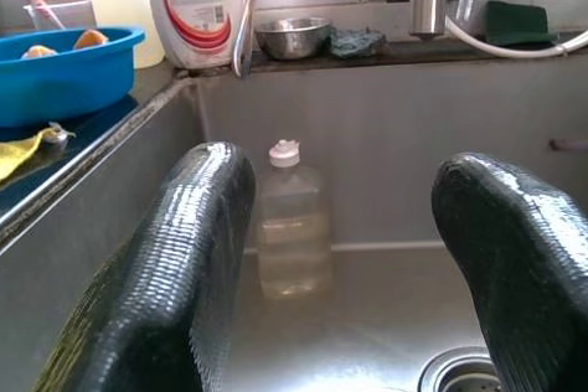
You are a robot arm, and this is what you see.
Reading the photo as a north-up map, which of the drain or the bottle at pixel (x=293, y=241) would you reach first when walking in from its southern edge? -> The drain.
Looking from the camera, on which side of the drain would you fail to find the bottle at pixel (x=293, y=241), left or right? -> Right.
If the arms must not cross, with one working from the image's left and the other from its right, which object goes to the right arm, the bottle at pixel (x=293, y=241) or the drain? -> The drain.
